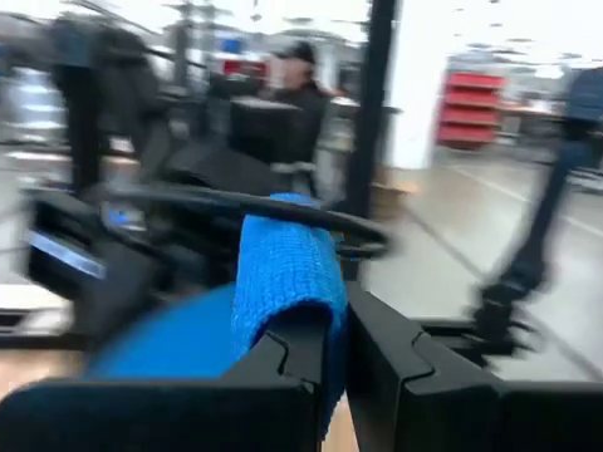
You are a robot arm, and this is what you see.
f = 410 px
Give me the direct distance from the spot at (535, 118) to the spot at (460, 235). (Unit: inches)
100.7in

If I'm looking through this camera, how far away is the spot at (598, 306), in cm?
242.6cm

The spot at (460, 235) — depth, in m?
3.415m

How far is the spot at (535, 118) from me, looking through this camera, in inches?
195.1in

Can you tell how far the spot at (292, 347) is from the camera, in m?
0.068m

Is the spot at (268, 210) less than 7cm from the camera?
nope

